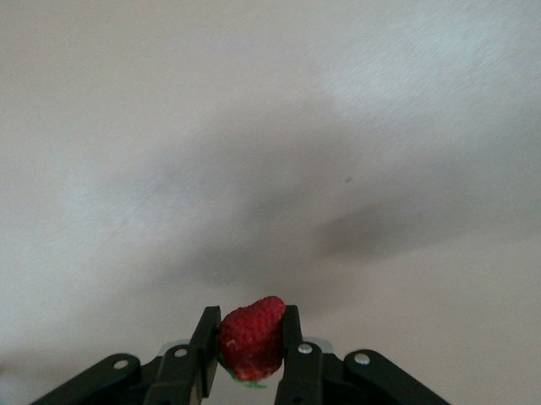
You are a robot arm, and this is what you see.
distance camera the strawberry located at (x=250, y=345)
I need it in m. 0.128
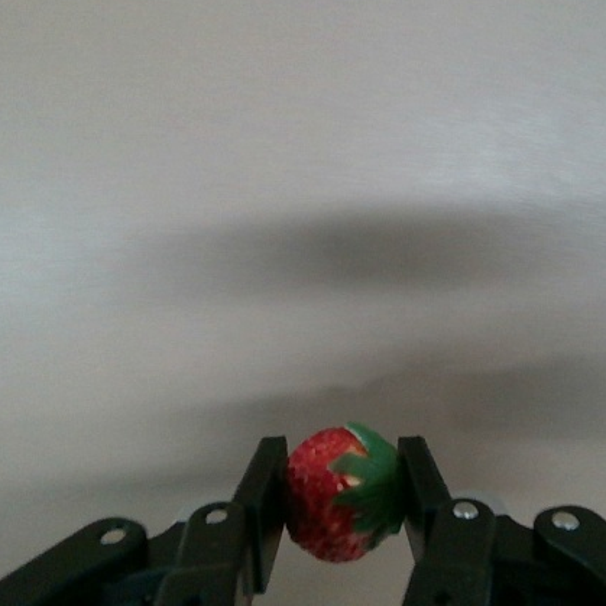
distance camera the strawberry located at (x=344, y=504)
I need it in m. 0.128
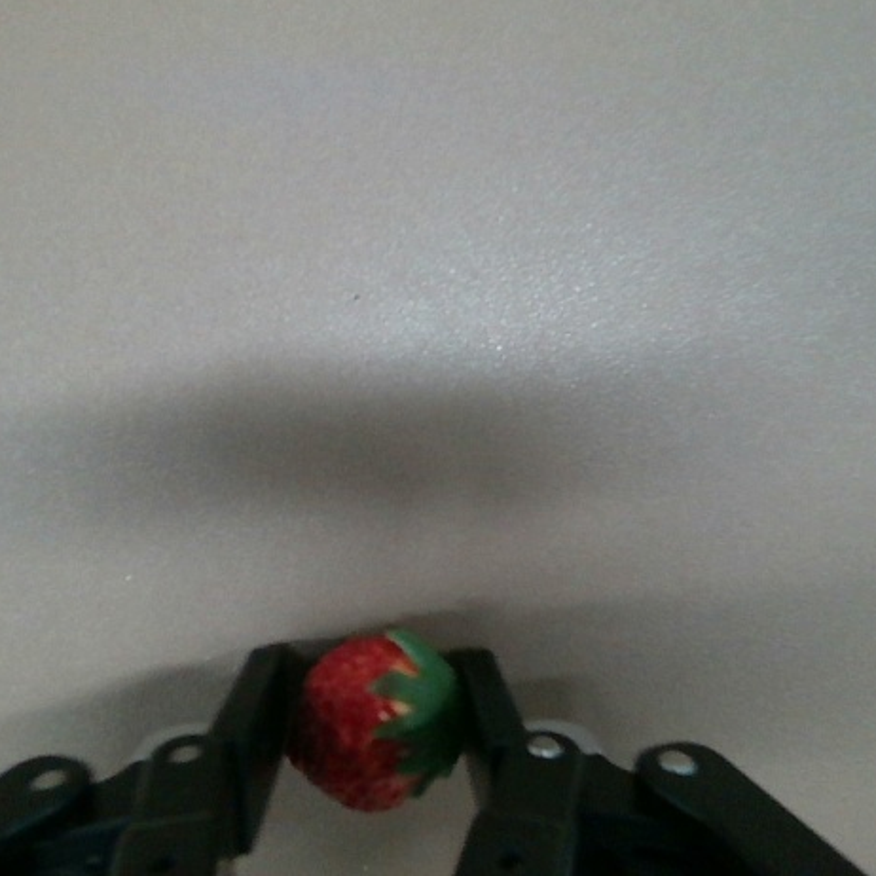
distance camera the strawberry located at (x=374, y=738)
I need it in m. 0.130
